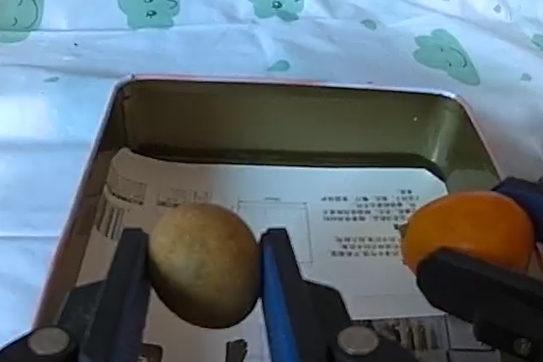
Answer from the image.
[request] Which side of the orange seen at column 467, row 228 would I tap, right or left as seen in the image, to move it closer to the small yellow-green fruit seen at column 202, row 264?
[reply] Right.
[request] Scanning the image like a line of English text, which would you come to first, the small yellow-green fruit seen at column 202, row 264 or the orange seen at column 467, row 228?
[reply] The small yellow-green fruit.
